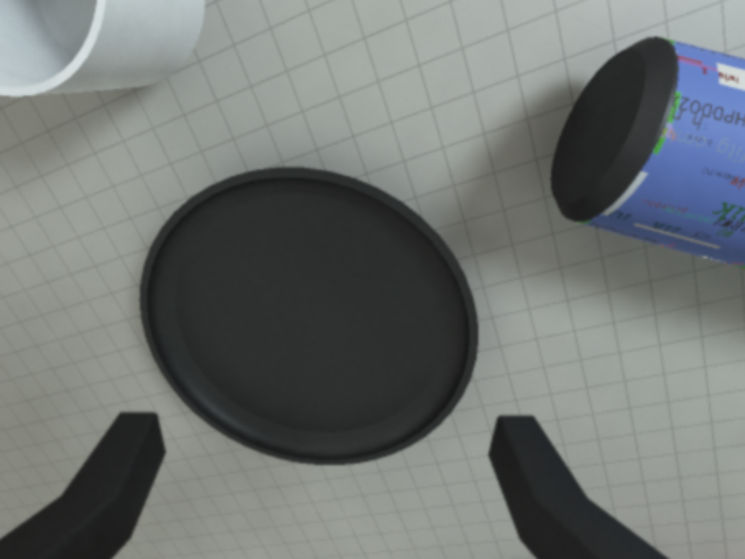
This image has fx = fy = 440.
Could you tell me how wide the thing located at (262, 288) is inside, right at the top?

5.6in

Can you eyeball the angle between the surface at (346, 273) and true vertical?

90 deg

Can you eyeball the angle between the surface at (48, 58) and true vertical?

1 deg

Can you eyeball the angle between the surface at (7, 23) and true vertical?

1 deg

